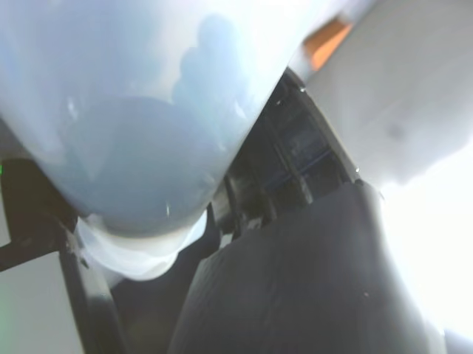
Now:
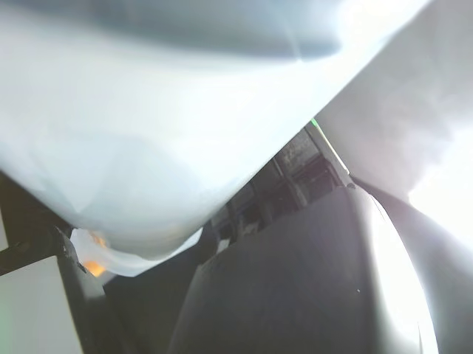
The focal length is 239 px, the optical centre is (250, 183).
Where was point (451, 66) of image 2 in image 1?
[352, 146]
